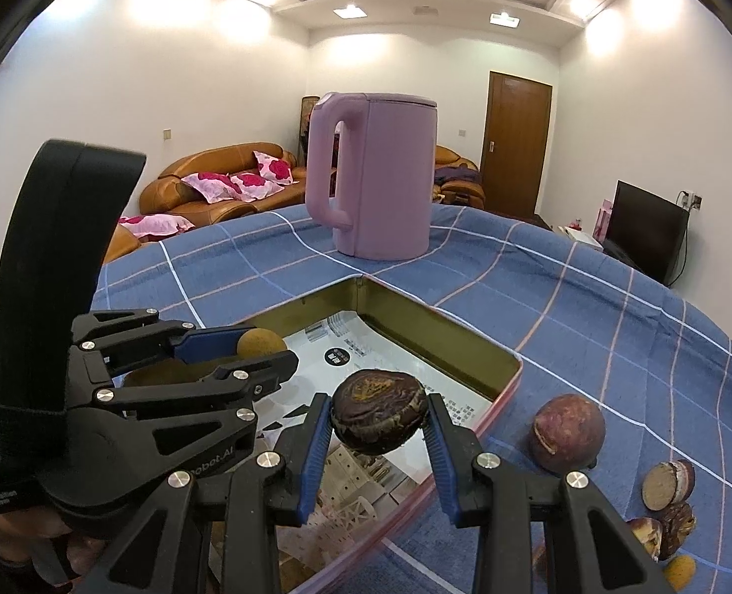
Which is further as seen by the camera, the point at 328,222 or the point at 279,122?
the point at 279,122

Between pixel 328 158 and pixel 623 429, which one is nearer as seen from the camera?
pixel 623 429

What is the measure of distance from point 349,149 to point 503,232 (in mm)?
231

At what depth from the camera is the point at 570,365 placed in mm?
223

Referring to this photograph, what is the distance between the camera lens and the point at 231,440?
86 millimetres

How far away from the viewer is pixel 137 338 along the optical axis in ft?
0.39

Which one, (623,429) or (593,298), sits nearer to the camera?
(623,429)

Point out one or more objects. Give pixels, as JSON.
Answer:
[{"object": "curved black handle", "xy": [47, 259]}]

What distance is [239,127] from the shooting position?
283.4cm

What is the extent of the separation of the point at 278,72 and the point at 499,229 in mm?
4165

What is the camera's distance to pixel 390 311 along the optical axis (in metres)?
0.24

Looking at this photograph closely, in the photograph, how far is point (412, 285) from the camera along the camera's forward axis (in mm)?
328

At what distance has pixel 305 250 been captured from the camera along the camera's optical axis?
1.334ft

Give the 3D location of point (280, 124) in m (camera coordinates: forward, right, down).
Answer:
(3.505, -1.139, -2.324)

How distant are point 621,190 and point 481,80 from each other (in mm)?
2845

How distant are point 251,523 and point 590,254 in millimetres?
422

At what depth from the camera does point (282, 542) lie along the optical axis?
0.351ft

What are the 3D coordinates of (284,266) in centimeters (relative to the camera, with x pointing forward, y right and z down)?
(36.2, -9.8, -3.8)
